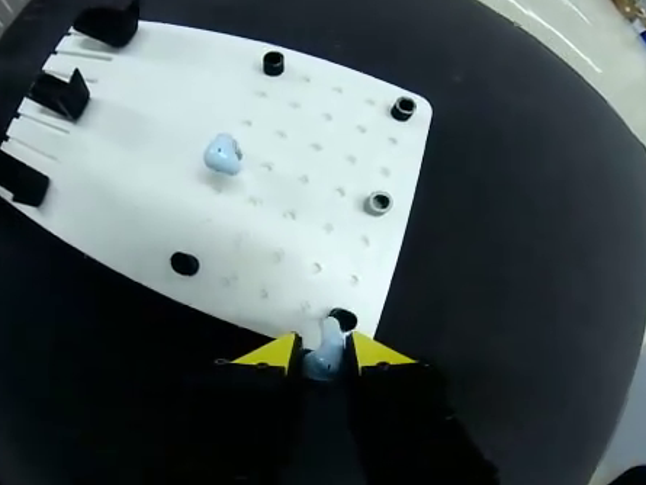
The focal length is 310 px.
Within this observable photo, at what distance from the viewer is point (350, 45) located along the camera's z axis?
17.6 centimetres

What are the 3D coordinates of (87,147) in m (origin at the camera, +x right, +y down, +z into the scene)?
(-0.144, -0.055, 0.140)

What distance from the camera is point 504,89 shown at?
0.193 m

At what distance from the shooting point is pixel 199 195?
0.485 ft

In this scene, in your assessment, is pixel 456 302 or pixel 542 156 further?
pixel 542 156

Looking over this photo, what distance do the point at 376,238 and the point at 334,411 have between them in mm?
98

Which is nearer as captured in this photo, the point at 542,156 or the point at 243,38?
the point at 243,38

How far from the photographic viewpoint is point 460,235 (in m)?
0.171

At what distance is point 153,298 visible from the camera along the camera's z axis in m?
0.142

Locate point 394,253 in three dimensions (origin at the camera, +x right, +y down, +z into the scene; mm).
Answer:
(37, 6, 159)

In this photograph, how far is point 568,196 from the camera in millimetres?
192

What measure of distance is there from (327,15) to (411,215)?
15.6 cm

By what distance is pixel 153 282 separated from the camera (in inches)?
5.51

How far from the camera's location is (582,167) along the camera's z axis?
0.658 ft

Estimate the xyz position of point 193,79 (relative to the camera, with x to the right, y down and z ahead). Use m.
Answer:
(-0.078, -0.096, 0.153)

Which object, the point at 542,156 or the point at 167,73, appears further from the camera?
the point at 542,156

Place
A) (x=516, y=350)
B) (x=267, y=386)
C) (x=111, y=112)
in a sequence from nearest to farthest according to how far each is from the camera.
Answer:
1. (x=267, y=386)
2. (x=111, y=112)
3. (x=516, y=350)

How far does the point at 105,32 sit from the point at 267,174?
0.517 ft

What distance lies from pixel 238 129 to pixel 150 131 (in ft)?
0.176

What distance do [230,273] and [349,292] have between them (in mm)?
60

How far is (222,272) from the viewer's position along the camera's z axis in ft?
0.478

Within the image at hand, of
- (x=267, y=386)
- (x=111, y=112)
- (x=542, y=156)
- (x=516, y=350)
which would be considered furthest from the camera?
(x=542, y=156)
